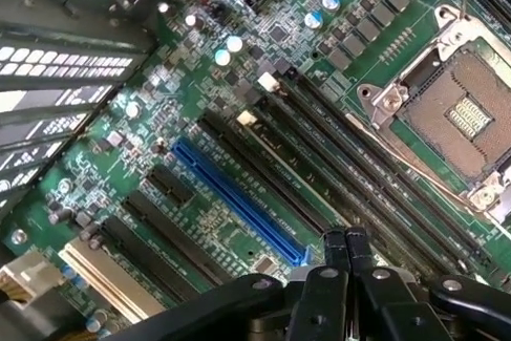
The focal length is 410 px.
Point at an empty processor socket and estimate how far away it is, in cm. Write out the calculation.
Location: (467, 110)
Edge pixels: (430, 78), (507, 155)
Apparent size = √((507 - 430)² + (155 - 78)²) = 109 px
Real size ≈ 5.7 cm
Depth = focal length × real size / apparent size = 410 × 5.7 / 109 = 21.4 cm
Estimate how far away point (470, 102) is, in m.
0.212
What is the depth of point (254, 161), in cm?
21.1
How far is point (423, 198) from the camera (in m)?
0.214
